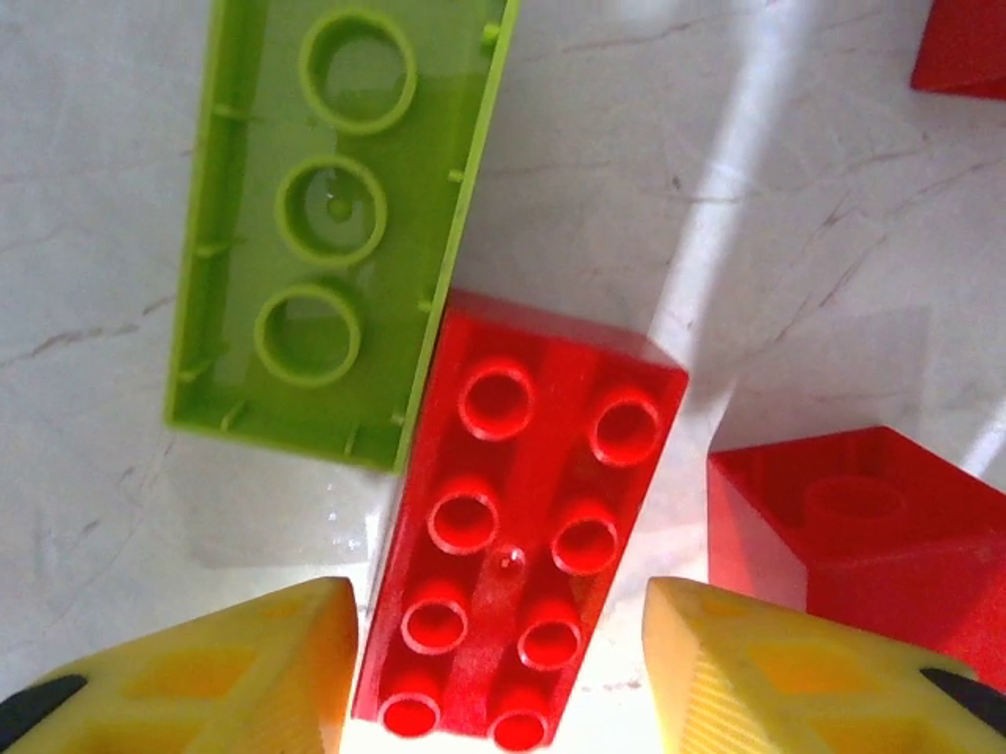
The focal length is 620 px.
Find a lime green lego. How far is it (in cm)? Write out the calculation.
Position in the image: (348, 110)
Edge pixels: (192, 186), (461, 237)
Apparent span = √((461 - 192)² + (237 - 186)²) = 274 px
Physical span ≈ 3.1 cm
Depth = focal length · physical span / apparent span = 620 · 3.1 / 274 = 7.0 cm
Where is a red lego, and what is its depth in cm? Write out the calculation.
Position in the image: (550, 409)
Edge pixels: (401, 505), (619, 560)
Apparent span = √((619 - 401)² + (560 - 505)²) = 225 px
Physical span ≈ 2.9 cm
Depth = focal length · physical span / apparent span = 620 · 2.9 / 225 = 8.0 cm
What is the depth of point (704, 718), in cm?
6.9
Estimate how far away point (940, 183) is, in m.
0.091
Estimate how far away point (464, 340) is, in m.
0.073
